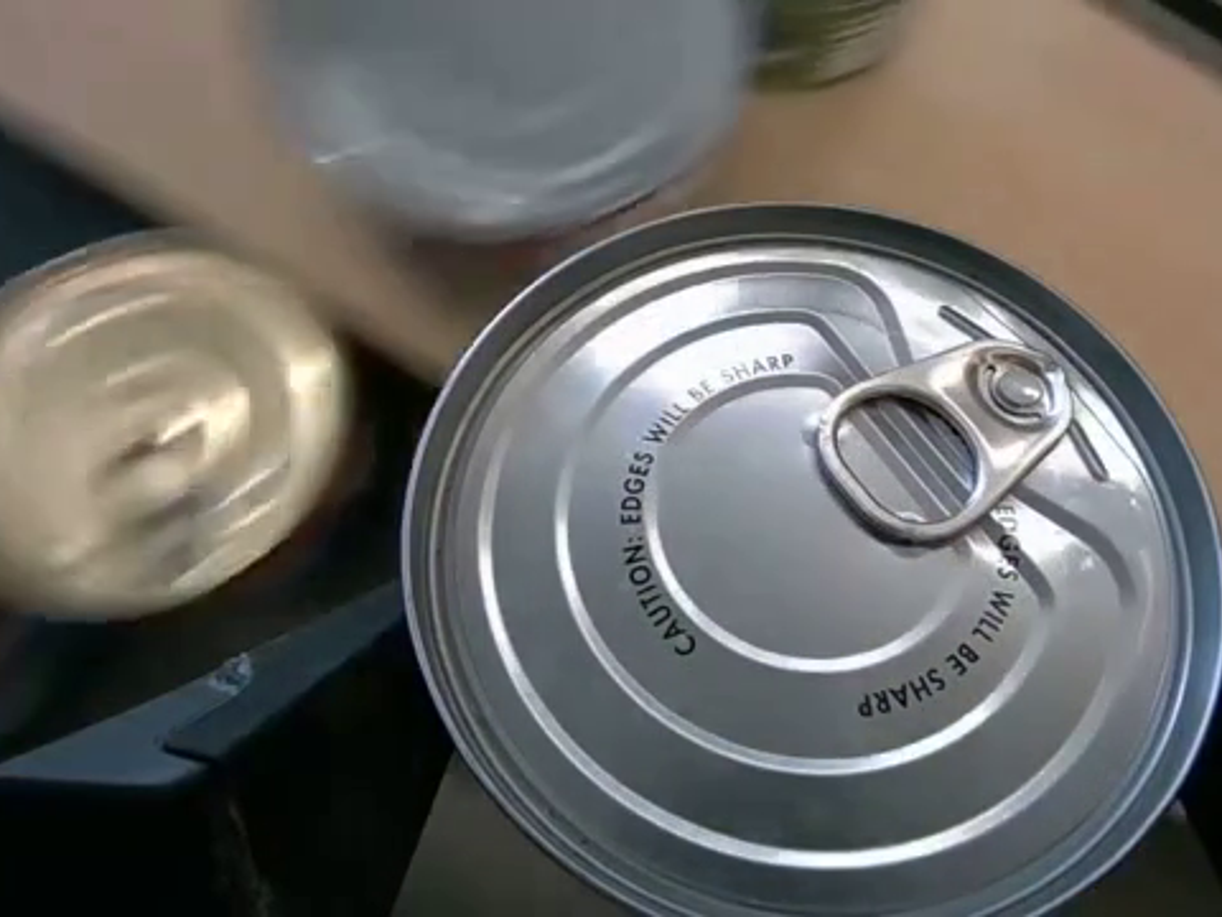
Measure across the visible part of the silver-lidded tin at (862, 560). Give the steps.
True size ≈ 8.6 cm
Edge pixels: (406, 560), (1220, 560)
Size in pixels = 1220 − 406 = 814 px
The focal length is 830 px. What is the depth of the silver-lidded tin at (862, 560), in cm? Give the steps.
Depth = focal length × true size / size in pixels = 830 × 8.6 / 814 = 8.8 cm
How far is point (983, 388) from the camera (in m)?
0.095
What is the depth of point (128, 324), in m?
0.191
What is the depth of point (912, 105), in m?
0.231
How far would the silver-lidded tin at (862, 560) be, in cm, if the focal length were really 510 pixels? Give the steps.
Depth = focal length × true size / size in pixels = 510 × 8.6 / 814 = 5.4 cm
